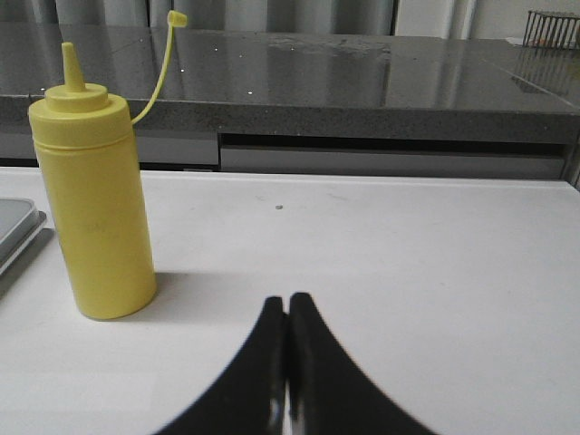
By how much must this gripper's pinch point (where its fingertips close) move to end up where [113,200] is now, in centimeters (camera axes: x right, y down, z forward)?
(-12.2, -3.6, 19.2)

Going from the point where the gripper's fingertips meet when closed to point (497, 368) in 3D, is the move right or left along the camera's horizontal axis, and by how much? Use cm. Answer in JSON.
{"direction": "right", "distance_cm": 14.7}

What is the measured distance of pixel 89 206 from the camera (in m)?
0.30

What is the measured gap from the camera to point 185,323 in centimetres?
35.2

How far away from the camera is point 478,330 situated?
356mm

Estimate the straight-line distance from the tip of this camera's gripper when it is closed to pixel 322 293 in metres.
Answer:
0.28

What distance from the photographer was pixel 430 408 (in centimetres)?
29.3

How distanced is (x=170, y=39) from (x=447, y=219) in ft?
1.14

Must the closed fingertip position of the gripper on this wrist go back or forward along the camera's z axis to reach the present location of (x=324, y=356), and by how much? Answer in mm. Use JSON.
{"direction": "back", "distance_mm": 34}

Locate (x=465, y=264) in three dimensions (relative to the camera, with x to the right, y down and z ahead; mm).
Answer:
(173, 55, 435)

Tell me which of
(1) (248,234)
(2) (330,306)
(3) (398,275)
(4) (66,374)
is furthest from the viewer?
(1) (248,234)

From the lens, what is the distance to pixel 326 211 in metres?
0.52

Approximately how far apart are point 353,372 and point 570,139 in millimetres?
607

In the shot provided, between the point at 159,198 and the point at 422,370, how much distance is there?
35.3 cm

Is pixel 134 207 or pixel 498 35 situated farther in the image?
pixel 498 35

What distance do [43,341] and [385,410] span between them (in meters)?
0.34

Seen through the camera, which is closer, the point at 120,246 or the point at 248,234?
the point at 120,246

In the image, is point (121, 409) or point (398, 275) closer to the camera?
point (121, 409)

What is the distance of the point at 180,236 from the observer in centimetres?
46.3

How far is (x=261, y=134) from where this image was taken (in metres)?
0.56

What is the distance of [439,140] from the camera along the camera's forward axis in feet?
2.00

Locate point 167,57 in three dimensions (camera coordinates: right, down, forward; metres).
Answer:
(-0.091, -0.114, 0.341)

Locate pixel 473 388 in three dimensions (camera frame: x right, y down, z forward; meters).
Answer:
(0.127, 0.124, 0.307)

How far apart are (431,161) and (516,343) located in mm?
307

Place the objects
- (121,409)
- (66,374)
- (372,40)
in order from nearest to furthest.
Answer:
(121,409), (66,374), (372,40)

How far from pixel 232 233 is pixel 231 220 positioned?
26mm

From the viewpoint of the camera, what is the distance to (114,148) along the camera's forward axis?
29.7cm
